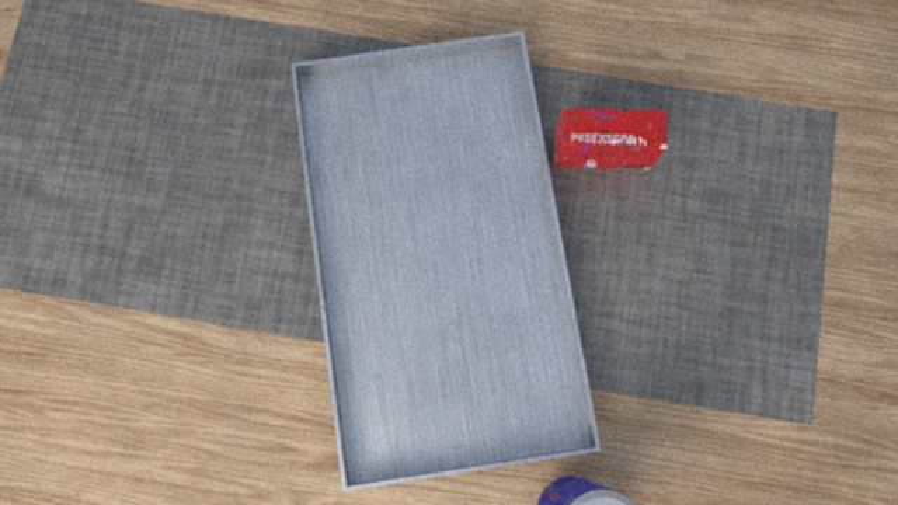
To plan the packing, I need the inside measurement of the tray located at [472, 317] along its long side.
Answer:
32.5 centimetres
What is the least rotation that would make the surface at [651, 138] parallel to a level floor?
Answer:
2°
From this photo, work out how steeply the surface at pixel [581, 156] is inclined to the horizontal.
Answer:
90°
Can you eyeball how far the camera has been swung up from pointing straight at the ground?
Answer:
12°
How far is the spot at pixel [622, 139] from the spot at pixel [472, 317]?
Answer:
17.5 centimetres
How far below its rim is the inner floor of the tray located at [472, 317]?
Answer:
2.1 centimetres
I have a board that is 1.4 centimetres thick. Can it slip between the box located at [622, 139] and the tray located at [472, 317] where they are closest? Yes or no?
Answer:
no
